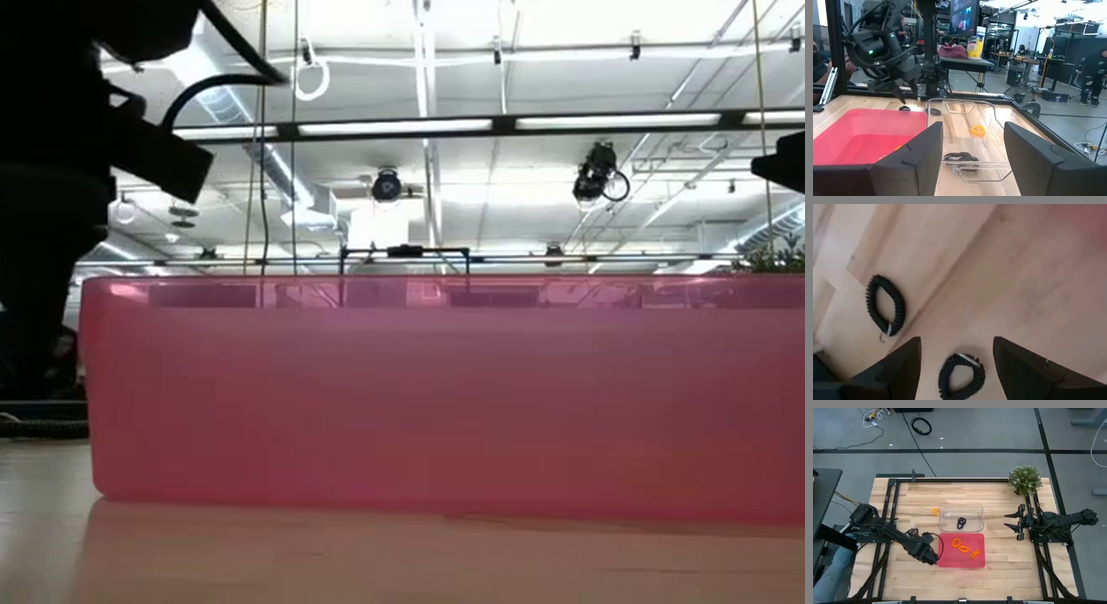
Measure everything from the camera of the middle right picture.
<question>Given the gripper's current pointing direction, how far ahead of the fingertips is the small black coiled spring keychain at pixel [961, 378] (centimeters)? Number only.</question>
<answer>5.2</answer>
